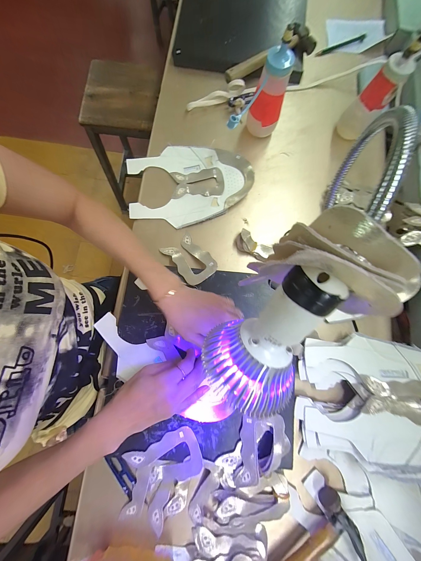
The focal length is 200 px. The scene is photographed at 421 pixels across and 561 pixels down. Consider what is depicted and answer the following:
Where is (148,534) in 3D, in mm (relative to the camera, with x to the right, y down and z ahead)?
(-97, 400, 310)

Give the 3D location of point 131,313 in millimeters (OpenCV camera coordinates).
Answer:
(-138, 57, 343)

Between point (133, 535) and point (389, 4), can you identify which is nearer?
point (133, 535)

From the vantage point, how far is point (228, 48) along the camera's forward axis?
449 mm

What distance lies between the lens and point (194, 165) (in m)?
0.42

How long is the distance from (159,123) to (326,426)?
2.168 feet

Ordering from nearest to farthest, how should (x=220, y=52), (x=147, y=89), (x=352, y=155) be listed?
(x=352, y=155) → (x=220, y=52) → (x=147, y=89)

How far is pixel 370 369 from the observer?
1.074ft

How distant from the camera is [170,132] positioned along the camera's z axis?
0.44 m

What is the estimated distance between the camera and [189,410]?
0.30 meters

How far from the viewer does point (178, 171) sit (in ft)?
1.36

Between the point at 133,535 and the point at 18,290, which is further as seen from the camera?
the point at 133,535

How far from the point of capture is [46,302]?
0.670ft

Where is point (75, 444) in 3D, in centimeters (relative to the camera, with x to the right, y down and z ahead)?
(-16.1, 19.4, 23.4)

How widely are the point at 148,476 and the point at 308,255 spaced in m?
0.41

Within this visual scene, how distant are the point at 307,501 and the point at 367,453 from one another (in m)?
0.12

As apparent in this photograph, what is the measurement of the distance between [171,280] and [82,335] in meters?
0.19

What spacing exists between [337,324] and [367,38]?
2.344ft

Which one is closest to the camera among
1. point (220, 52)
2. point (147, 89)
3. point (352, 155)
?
point (352, 155)

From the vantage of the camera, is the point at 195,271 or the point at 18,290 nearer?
the point at 18,290

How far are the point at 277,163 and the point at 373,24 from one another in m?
0.47

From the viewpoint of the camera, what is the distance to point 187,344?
32.8 cm

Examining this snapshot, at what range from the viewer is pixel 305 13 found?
1.665 ft
